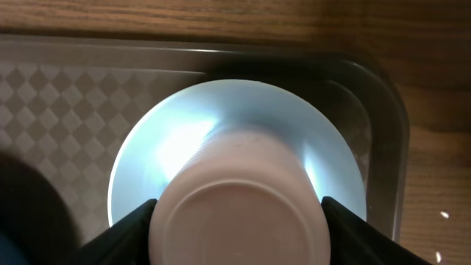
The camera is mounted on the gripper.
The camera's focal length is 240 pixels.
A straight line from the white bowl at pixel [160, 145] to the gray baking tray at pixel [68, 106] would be 0.10 meters long.
